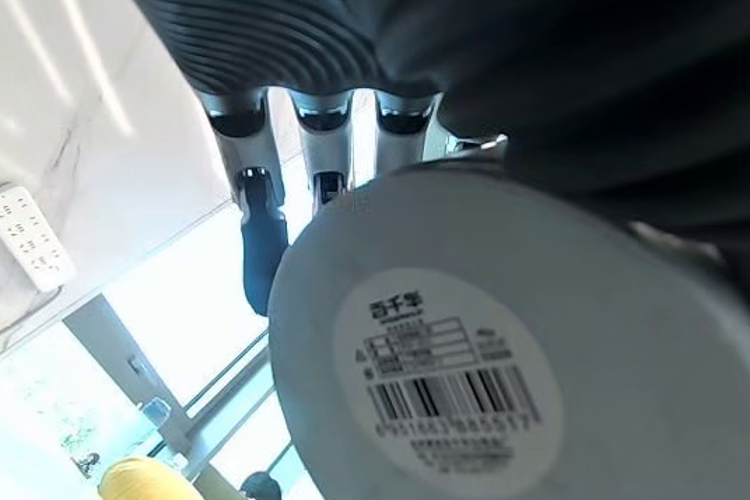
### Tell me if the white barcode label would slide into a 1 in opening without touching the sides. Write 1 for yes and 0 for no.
0

